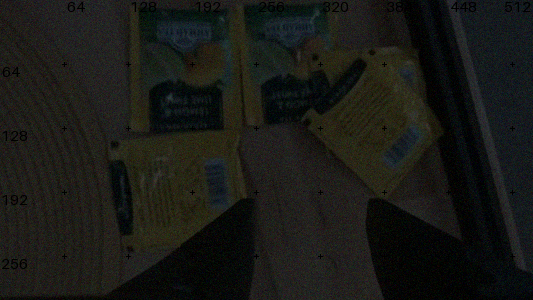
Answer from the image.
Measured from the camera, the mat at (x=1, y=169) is 0.21 meters away.
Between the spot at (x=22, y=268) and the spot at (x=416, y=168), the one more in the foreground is the spot at (x=22, y=268).
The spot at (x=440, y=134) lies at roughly 0.23 meters from the camera.
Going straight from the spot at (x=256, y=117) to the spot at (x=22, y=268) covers 0.15 meters.
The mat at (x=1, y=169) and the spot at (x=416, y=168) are 0.25 meters apart.
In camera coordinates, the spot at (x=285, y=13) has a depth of 0.23 meters.
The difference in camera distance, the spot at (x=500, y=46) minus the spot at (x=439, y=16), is 0.79 meters.
